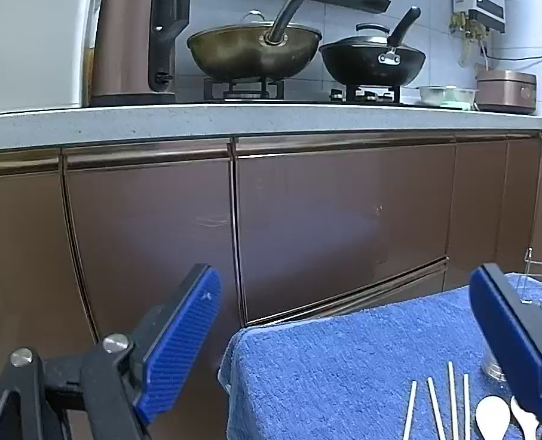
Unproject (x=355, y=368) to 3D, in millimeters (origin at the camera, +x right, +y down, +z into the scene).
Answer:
(105, 204, 460)

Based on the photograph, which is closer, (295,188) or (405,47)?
(295,188)

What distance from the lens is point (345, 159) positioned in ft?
2.123

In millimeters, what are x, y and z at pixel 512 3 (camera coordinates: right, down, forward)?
(1265, -1155, 1398)

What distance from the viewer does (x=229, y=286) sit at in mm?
610

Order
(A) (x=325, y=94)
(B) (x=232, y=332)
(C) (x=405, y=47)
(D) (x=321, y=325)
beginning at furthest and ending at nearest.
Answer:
(A) (x=325, y=94) → (C) (x=405, y=47) → (B) (x=232, y=332) → (D) (x=321, y=325)

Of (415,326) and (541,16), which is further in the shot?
(541,16)

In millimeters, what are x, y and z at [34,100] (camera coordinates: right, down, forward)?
(-347, -148, 424)

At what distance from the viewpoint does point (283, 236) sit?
2.068 ft

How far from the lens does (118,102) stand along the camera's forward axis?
51.2 cm

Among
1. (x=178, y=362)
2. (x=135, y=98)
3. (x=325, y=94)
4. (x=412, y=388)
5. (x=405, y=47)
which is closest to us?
(x=178, y=362)

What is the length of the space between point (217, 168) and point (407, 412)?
1.386ft

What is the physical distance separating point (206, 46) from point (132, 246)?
1.515ft

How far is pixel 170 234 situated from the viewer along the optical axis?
1.778 feet

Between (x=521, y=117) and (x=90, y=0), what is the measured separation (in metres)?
1.173

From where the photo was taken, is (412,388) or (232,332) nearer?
(412,388)

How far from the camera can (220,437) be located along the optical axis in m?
0.684

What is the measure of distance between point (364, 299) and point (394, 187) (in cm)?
24.9

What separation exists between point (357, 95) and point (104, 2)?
2.547ft

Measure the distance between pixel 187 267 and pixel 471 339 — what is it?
1.481ft

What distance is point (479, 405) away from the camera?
0.335 m

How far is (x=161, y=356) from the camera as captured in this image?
0.090m

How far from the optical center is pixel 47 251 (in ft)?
1.525
